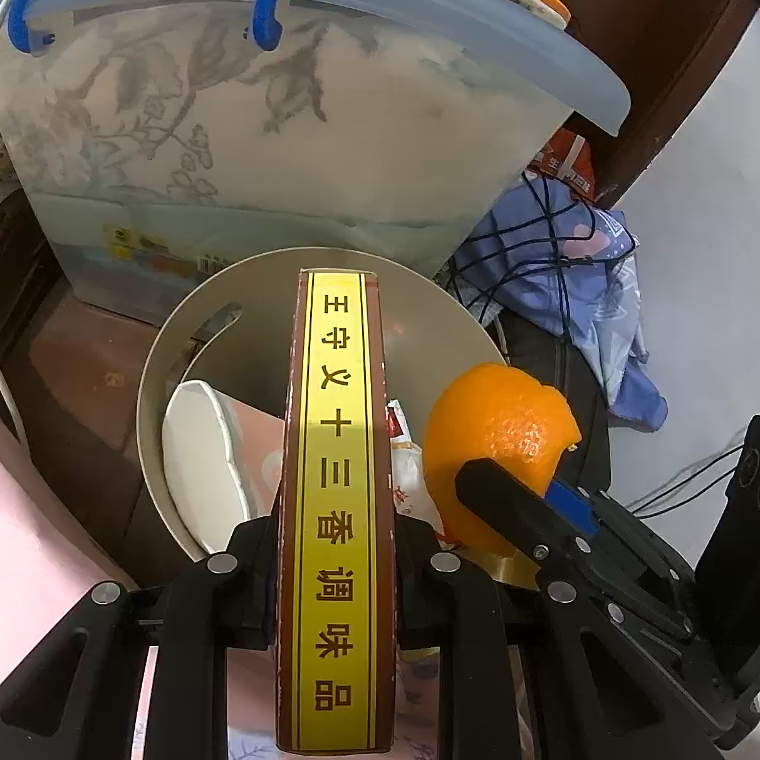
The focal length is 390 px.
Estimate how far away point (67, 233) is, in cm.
26.6
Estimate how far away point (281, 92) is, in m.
0.141
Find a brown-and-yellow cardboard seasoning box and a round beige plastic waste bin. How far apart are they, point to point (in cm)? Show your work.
Brown-and-yellow cardboard seasoning box: pixel (338, 511), depth ~ 7.5 cm
Round beige plastic waste bin: pixel (432, 339), depth ~ 25.8 cm
Difference in the image plane ~ 9.3 cm
Depth difference = 25.8 - 7.5 = 18.3 cm
Distance = sqrt(difference in the image plane**2 + depth difference**2) = sqrt(9.3**2 + 18.3**2) = 20.5 cm
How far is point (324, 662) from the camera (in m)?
0.061
